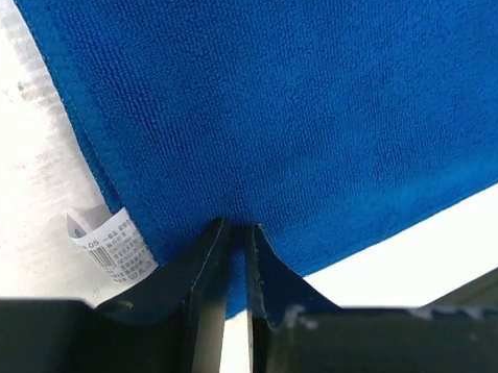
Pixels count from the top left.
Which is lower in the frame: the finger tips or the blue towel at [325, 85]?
the finger tips

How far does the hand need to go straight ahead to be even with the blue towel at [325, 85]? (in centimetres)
3.1 cm

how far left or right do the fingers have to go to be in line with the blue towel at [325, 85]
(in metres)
right: 0.030 m

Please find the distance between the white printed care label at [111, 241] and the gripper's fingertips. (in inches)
1.7 in

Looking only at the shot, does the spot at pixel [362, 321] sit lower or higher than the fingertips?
lower

